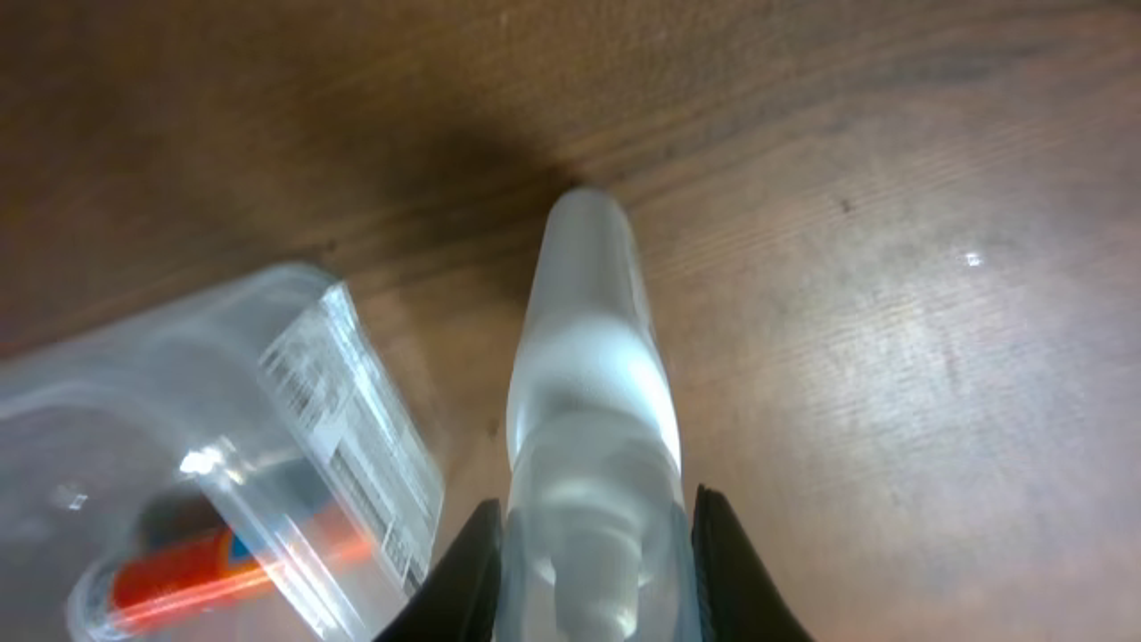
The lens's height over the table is 18.9 centimetres.
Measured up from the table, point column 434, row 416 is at 0.0 centimetres.
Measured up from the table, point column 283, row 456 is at 7.7 centimetres.
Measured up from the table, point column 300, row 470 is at 7.5 centimetres.
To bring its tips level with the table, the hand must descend 11.5 centimetres.
